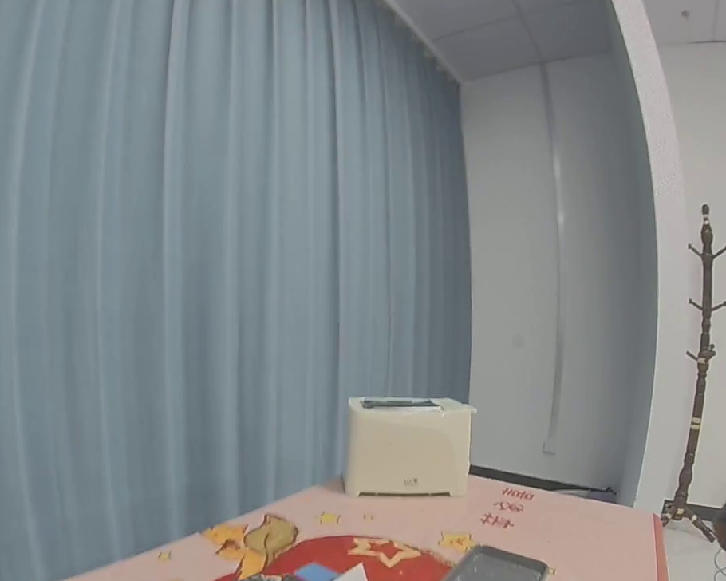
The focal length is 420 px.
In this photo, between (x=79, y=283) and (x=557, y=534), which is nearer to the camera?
(x=557, y=534)

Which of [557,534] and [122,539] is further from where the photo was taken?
[122,539]

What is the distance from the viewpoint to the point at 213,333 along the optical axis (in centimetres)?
111.4

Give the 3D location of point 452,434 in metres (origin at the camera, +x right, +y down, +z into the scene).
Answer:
(0.167, 0.250, 0.720)

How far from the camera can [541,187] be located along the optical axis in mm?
2643

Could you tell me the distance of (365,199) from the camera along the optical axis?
1821 mm

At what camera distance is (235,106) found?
1.23m

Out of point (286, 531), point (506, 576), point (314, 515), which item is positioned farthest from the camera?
point (314, 515)

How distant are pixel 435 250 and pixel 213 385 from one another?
1.62 meters

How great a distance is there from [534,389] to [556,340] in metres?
0.34

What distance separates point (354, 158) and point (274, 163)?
51.3 cm

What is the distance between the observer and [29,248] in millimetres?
695

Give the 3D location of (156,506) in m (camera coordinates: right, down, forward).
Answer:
(-0.526, 0.564, 0.894)

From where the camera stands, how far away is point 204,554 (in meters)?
0.44

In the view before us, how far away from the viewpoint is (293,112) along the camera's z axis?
1453mm

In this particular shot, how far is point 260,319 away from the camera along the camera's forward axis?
4.205ft

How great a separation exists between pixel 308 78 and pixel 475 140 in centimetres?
169.1

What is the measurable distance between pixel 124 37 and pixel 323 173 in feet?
2.74

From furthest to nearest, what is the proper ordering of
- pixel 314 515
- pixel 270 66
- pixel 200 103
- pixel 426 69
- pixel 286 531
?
pixel 426 69
pixel 270 66
pixel 200 103
pixel 314 515
pixel 286 531

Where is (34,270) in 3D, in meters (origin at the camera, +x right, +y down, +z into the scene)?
(-0.681, -0.071, 0.703)

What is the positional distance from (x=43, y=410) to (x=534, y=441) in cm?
270.3

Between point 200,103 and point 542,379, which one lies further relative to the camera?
point 542,379

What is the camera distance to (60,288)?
75.3cm
